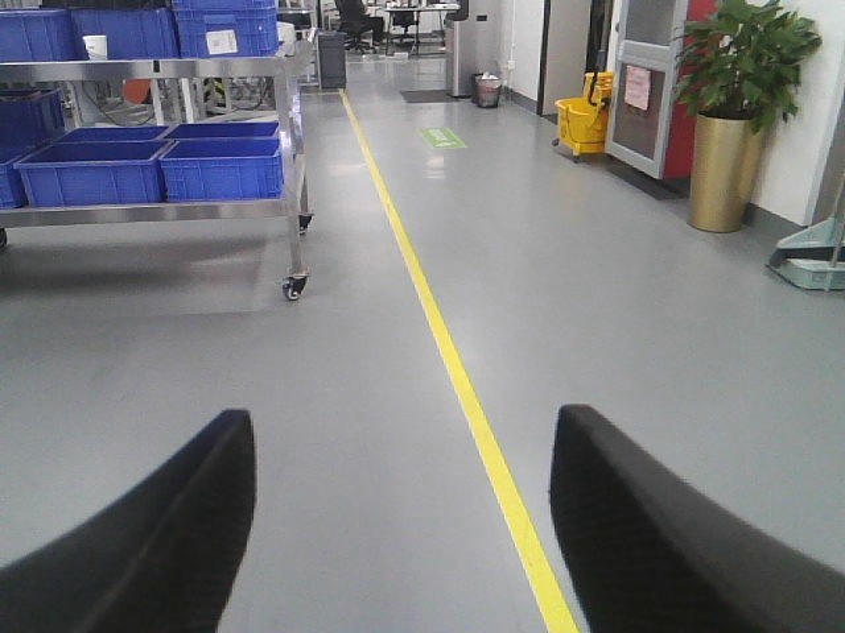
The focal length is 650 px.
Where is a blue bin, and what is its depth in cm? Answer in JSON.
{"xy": [235, 168], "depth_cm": 228.0}
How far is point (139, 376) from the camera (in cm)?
197.9
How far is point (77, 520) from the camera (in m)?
1.452
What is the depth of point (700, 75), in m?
2.929
